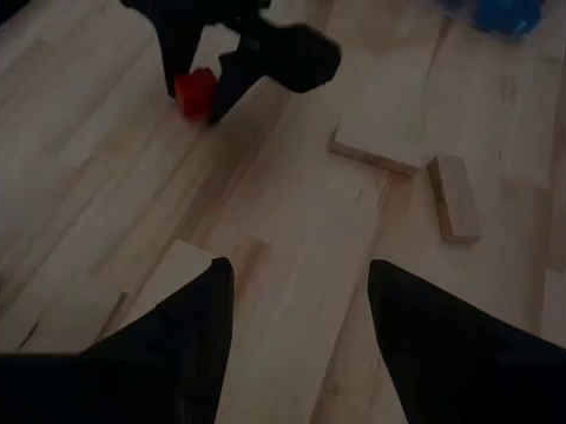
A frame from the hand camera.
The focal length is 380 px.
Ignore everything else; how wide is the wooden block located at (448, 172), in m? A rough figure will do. About 0.03 m.
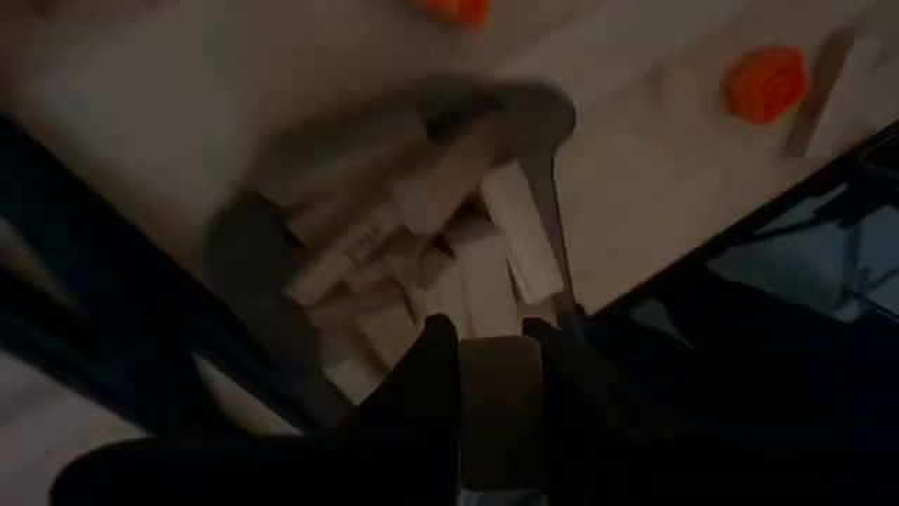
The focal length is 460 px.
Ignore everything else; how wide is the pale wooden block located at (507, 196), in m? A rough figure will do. About 0.02 m.
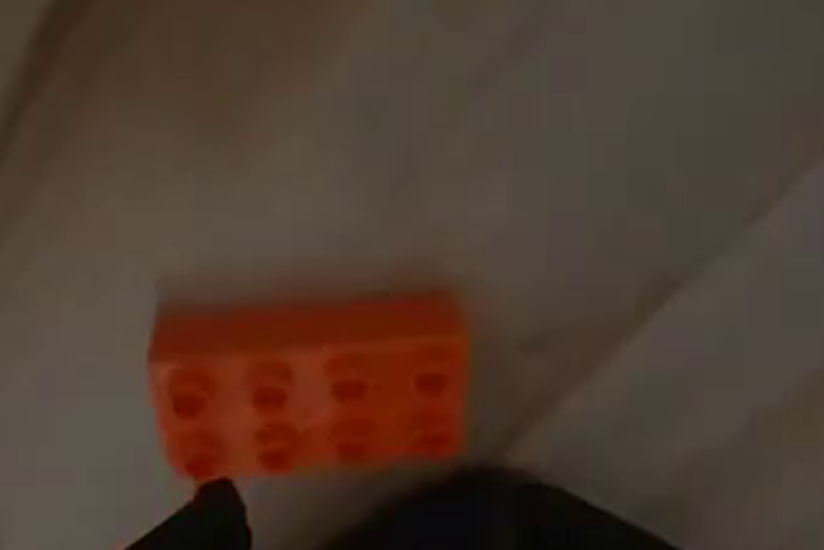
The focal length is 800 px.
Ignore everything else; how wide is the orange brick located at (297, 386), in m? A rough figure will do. About 0.04 m.
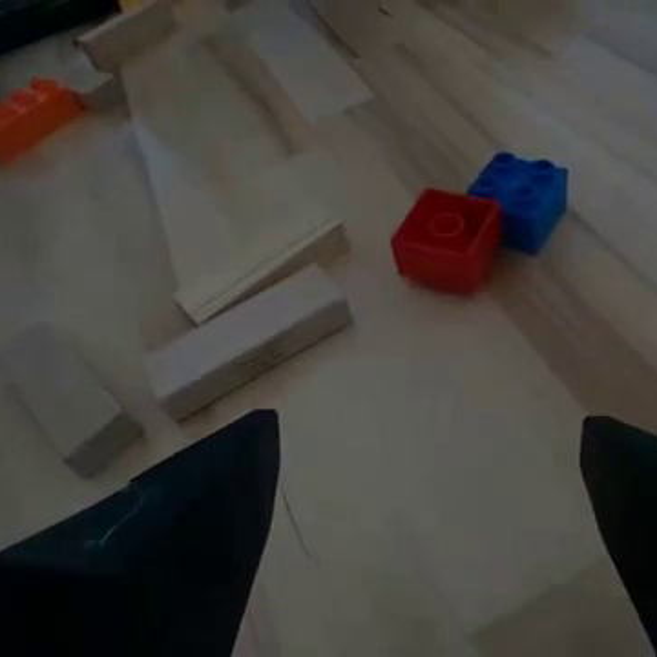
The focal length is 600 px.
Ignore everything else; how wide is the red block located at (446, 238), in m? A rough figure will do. About 0.04 m.
